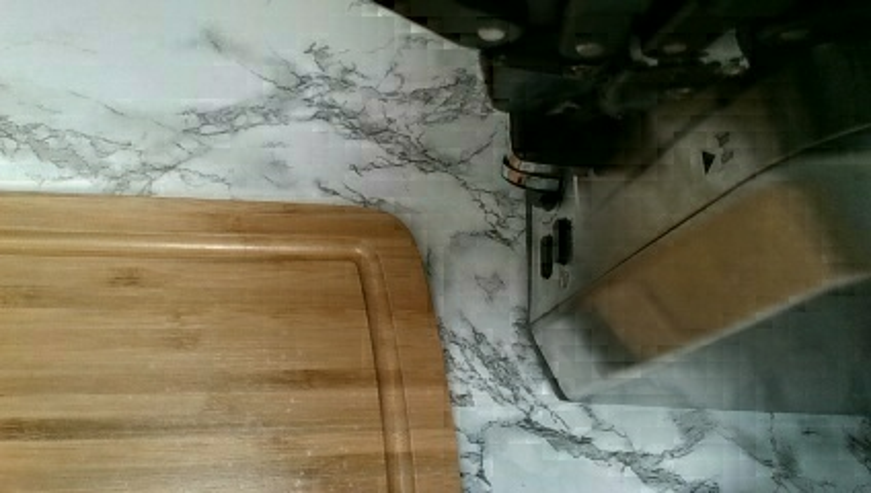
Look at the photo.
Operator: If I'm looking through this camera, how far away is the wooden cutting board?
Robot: 22.2 centimeters
